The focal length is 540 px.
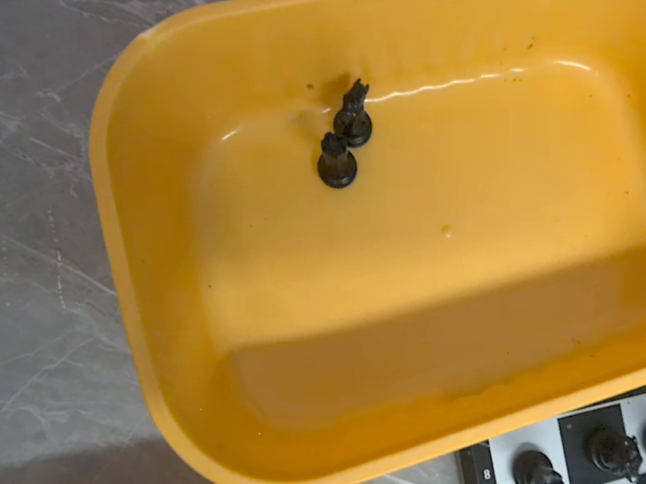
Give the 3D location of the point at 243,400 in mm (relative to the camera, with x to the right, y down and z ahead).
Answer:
(-31, 64, 243)

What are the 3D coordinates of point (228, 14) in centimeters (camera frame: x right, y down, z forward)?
(-2.9, -7.3, 21.4)

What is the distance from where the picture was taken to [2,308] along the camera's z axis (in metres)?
0.269

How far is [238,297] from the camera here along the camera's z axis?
25.8 centimetres

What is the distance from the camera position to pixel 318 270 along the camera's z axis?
257mm

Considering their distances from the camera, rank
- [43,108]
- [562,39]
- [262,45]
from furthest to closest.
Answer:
[43,108], [562,39], [262,45]

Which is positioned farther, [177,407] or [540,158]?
[540,158]

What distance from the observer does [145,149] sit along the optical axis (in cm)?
22.9

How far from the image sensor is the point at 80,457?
0.833 ft

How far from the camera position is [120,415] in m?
0.256

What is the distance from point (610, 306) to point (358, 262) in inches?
4.90

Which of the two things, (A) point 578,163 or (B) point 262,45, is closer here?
(B) point 262,45

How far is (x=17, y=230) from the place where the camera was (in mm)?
275

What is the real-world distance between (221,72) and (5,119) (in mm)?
106

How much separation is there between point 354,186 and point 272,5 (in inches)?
3.15

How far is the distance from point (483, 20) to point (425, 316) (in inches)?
4.95

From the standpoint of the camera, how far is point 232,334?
0.833 feet

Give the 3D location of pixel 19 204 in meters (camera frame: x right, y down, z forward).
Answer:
(-0.123, -0.013, 0.278)

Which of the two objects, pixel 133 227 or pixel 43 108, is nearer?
pixel 133 227

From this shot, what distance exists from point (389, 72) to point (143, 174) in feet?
0.372

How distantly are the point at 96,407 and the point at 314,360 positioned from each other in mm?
91

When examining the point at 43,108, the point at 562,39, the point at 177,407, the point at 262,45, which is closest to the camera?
the point at 177,407

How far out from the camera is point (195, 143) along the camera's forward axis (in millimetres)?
263
